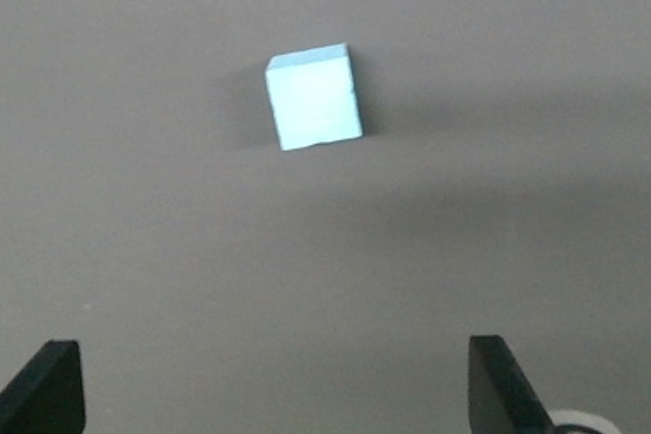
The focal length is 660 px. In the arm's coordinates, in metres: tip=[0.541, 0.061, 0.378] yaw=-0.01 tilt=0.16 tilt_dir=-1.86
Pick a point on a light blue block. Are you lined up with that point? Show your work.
Light blue block: at (311, 96)
Going straight down, the gripper lands at: (325, 107)
Offset right in the image ≈ -0.010 m
Offset up in the image ≈ 0.008 m
Image right, in the arm's axes = (cos(yaw), sin(yaw)) = (cos(-0.01), sin(-0.01)) = (1.000, -0.010)
Image up, in the arm's axes = (-sin(yaw), cos(yaw)) = (0.010, 1.000)
Move = offset right · image right + offset up · image up = -0.010 · (1.000, -0.010) + 0.008 · (0.010, 1.000) = (-0.010, 0.008) m
New position = tip + move = (0.541, 0.061) + (-0.010, 0.008) = (0.531, 0.069) m
Distance to move = √((-0.010)² + 0.008²) = 0.013 m
Lined up (within 0.02 m)? 0.013 < 0.02, so yes
